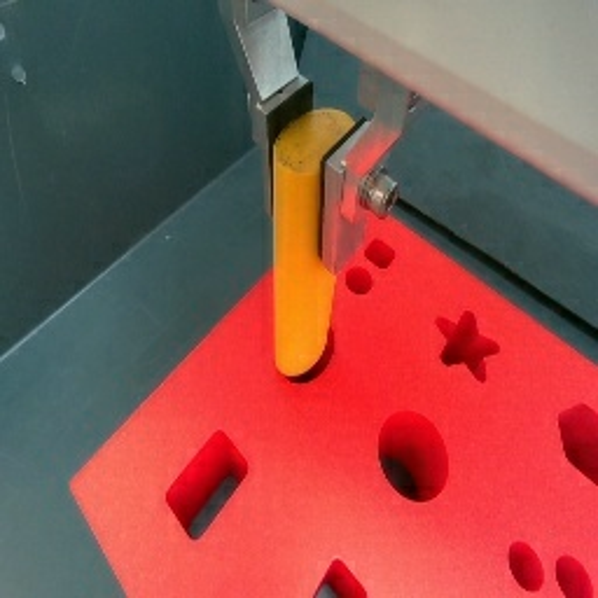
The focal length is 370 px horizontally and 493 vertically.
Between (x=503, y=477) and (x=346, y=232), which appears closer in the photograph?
(x=346, y=232)

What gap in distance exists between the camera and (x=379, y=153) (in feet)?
0.358

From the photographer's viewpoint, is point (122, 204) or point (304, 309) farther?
point (122, 204)

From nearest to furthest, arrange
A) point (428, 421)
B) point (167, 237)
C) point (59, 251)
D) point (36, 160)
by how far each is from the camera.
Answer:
point (428, 421) → point (36, 160) → point (59, 251) → point (167, 237)

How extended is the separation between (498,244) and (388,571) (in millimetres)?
231

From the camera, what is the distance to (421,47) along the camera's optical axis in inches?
2.71

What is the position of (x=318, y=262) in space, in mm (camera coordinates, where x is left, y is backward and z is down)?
(-11, -147, -11)

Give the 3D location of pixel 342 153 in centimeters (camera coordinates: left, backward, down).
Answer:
(-1.6, -11.6, -3.5)

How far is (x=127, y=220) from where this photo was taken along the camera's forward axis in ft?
0.995

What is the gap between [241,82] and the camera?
350 millimetres

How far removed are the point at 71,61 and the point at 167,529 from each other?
23.2 cm

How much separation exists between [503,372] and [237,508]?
155 millimetres

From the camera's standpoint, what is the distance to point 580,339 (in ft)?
0.900

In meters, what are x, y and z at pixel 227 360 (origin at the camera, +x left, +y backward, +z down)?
(0.036, -0.205, 0.026)

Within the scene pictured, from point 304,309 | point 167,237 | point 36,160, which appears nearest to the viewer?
point 304,309

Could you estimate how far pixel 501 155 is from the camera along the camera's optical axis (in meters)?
0.299

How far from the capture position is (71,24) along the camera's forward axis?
0.776 ft

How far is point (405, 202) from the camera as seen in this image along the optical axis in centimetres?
34.0

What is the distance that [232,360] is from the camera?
20.5cm

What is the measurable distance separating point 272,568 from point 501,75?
0.511 feet

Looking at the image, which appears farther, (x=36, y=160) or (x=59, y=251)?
(x=59, y=251)

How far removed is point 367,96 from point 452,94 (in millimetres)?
41

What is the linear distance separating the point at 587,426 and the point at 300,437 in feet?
0.526
